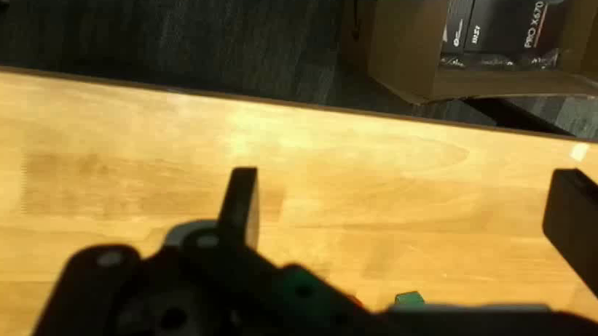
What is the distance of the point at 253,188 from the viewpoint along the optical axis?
0.468 feet

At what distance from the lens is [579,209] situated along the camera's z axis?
0.14 m

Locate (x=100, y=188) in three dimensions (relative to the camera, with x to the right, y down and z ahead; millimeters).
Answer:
(-210, 21, 573)

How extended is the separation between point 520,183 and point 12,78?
62.5 cm

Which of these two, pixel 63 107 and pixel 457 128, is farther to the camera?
pixel 457 128

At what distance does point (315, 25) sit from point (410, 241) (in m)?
0.76

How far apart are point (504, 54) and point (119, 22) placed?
0.96 metres

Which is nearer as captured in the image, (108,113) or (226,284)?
(226,284)

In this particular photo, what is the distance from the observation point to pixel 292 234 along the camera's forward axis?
0.67 m

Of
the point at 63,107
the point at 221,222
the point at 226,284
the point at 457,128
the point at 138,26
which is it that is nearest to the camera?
the point at 226,284

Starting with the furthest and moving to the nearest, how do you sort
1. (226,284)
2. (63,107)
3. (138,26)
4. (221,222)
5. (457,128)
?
1. (138,26)
2. (457,128)
3. (63,107)
4. (221,222)
5. (226,284)

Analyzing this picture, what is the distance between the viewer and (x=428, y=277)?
0.76 m

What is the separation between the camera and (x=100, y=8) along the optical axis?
3.861ft

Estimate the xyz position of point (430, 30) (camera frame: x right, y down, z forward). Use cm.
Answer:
(27.2, -28.3, 108.8)

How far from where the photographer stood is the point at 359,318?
0.09 meters

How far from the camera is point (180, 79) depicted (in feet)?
4.22

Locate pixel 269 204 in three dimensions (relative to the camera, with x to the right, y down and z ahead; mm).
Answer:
(-36, 43, 640)

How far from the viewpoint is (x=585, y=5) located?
130.9 cm

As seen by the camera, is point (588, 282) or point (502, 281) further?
point (502, 281)

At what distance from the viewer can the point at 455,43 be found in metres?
1.33

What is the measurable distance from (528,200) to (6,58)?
1080mm

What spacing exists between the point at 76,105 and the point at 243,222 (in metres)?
0.46

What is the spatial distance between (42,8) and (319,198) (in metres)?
0.85
